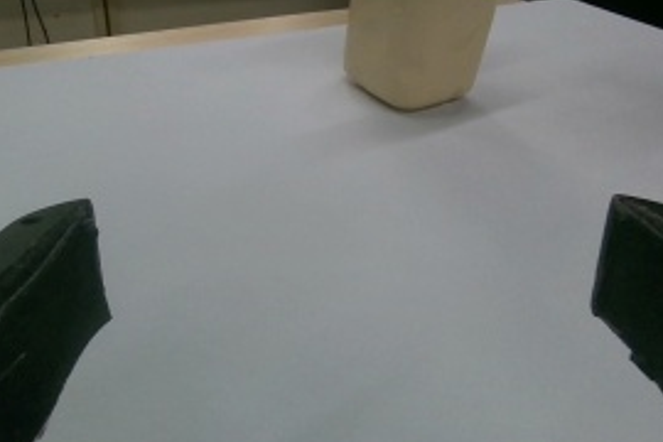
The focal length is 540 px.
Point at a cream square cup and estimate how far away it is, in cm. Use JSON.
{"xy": [423, 3], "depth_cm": 33.0}
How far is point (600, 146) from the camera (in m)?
0.362
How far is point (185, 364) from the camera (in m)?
0.199
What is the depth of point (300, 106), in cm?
37.5
